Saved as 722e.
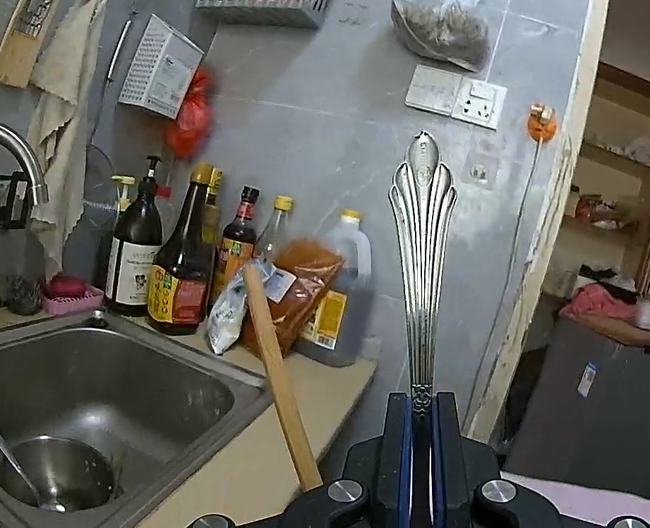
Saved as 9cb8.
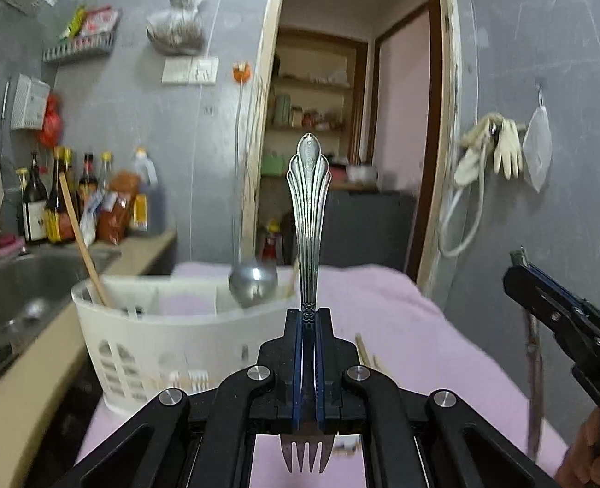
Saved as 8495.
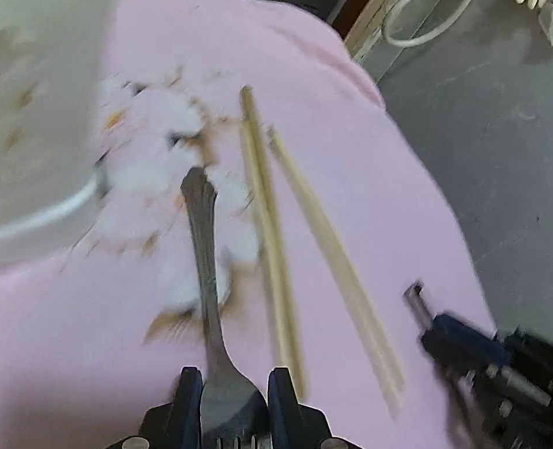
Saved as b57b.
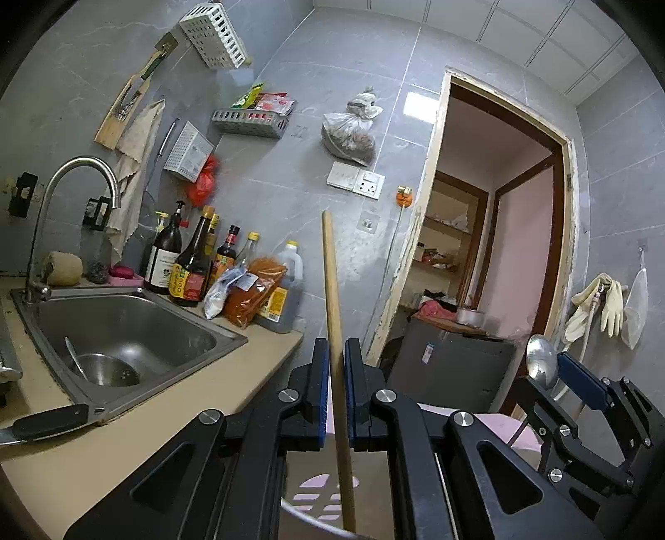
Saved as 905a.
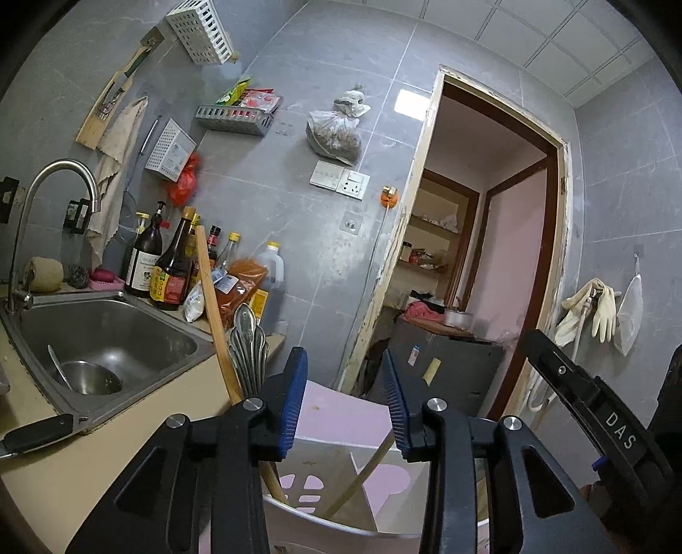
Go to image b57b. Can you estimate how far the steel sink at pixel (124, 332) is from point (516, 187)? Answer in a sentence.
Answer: The distance separating point (516, 187) and the steel sink at pixel (124, 332) is roughly 232.8 cm.
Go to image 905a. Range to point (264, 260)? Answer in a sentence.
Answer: Along the camera's viewing axis, point (264, 260) is 69.2 cm out.
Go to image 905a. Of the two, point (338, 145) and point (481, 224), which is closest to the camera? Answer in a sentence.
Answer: Depth-wise, of point (338, 145) and point (481, 224), the nearer is point (338, 145).
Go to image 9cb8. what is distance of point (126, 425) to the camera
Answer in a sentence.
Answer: Relative to the camera, point (126, 425) sits at a depth of 5.3 cm.
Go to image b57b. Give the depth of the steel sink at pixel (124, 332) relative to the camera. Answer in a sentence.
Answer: From the lens, the steel sink at pixel (124, 332) is about 45.6 cm away.
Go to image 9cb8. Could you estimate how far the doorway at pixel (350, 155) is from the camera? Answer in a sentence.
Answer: The distance from the camera to the doorway at pixel (350, 155) is 209.2 cm.
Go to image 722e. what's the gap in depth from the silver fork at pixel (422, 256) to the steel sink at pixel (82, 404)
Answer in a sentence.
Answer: Taking the silver fork at pixel (422, 256) as the reference, the steel sink at pixel (82, 404) is farther away by 44.7 cm.
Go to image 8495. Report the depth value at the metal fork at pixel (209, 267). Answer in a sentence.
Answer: The metal fork at pixel (209, 267) appears at a camera distance of 15.9 cm.
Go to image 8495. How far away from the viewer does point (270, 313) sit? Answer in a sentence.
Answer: The range from the camera to point (270, 313) is 16.3 cm.
